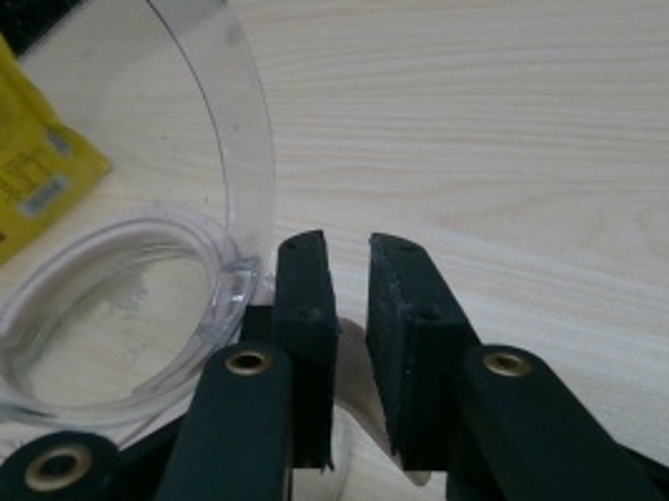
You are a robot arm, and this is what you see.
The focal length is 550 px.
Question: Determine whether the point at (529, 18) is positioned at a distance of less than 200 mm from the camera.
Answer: no

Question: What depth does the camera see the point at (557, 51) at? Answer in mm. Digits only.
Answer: 287

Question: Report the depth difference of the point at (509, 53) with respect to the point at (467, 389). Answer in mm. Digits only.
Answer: 228

